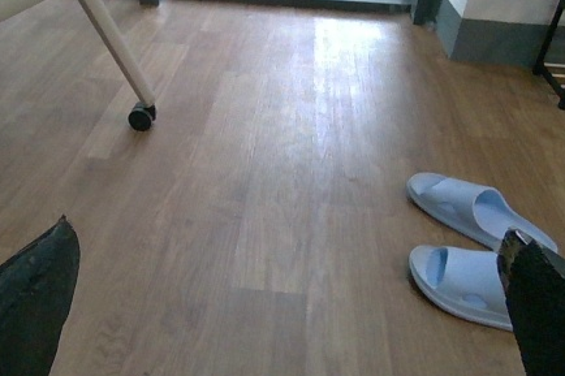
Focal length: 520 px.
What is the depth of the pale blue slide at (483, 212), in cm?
82.8
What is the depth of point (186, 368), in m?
0.606
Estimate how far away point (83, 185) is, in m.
0.886
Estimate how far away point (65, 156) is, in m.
0.956
